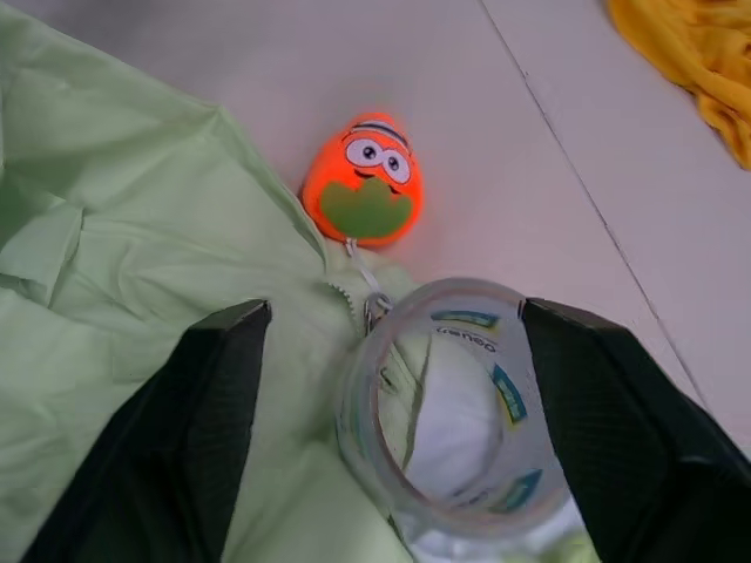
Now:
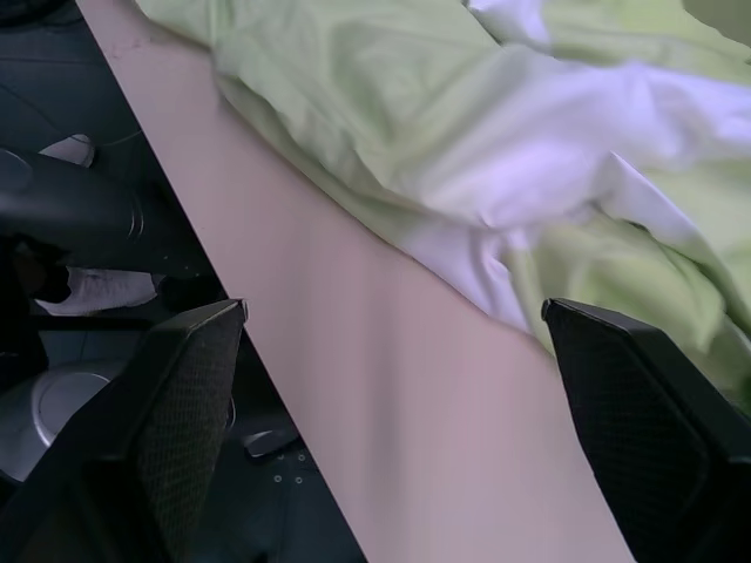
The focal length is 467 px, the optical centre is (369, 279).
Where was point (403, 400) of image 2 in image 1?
out of view
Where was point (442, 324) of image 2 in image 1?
out of view
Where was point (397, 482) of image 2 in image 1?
out of view
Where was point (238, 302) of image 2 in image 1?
on the gripper
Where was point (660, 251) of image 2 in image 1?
out of view
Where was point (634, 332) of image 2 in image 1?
on the gripper
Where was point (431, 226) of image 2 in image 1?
out of view
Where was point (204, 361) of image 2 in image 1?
on the gripper
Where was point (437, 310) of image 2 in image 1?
out of view
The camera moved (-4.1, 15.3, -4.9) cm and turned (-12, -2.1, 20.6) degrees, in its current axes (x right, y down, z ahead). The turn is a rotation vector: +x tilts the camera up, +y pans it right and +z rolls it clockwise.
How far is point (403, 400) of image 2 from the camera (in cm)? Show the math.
Same point in image 1: out of view, so can't triangulate
Depth by eye ≈ 22.5 cm
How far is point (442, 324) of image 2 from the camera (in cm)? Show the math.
Same point in image 1: out of view, so can't triangulate
Depth by eye ≈ 23.3 cm
